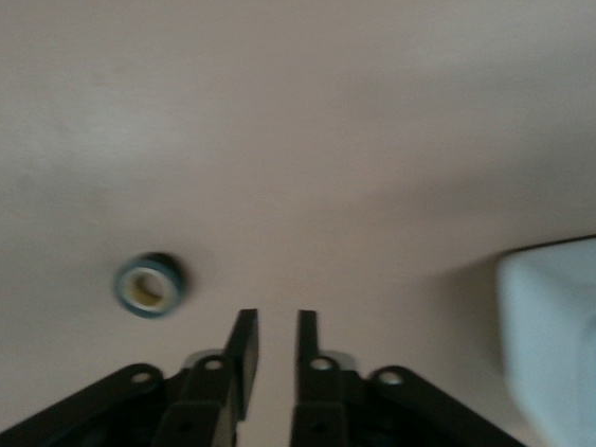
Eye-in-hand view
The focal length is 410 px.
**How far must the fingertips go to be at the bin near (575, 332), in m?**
0.187

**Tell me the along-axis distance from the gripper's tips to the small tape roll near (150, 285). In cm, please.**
17.6

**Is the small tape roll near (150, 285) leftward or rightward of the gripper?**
left

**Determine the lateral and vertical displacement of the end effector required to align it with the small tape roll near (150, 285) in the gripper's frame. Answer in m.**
left 0.117, down 0.027

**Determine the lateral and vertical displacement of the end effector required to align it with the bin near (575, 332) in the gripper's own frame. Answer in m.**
right 0.170, down 0.023

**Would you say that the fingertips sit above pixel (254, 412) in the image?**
yes

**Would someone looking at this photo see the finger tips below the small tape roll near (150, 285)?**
yes

